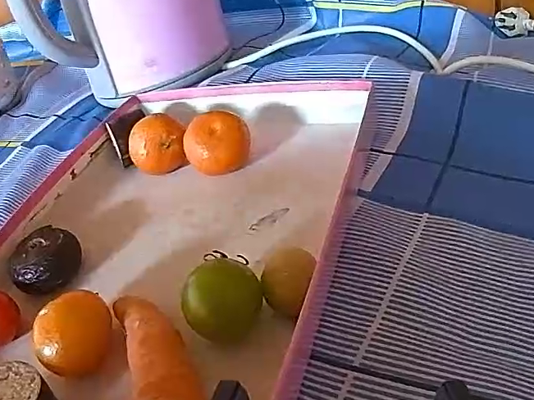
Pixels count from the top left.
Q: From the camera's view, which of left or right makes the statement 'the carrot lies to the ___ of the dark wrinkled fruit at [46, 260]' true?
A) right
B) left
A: A
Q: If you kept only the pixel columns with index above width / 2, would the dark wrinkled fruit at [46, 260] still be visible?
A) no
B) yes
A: A
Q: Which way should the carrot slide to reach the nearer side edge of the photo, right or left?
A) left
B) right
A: A
